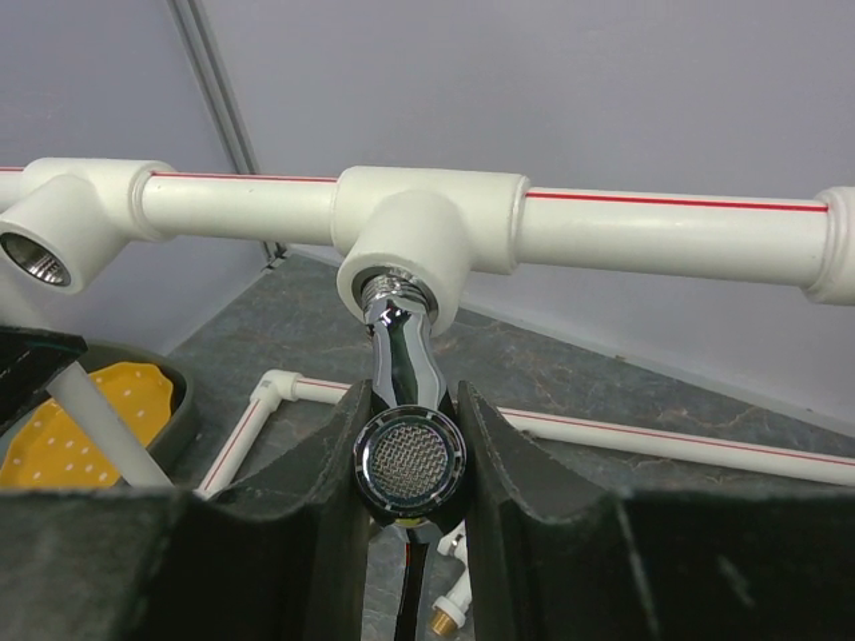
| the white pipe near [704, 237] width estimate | 2.4 centimeters |
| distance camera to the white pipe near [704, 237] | 14.9 centimeters |
